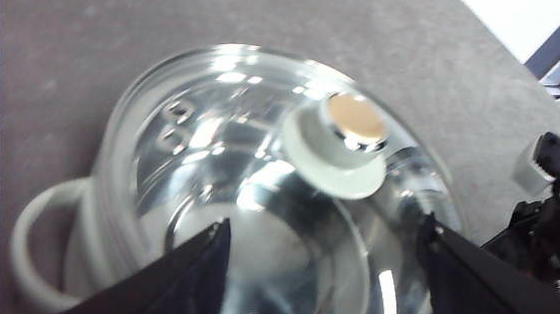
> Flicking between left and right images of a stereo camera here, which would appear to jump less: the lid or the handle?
the lid
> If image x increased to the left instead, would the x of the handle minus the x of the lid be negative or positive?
positive
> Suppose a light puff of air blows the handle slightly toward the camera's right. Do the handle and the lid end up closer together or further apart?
closer together
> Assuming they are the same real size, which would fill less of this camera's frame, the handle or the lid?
the lid
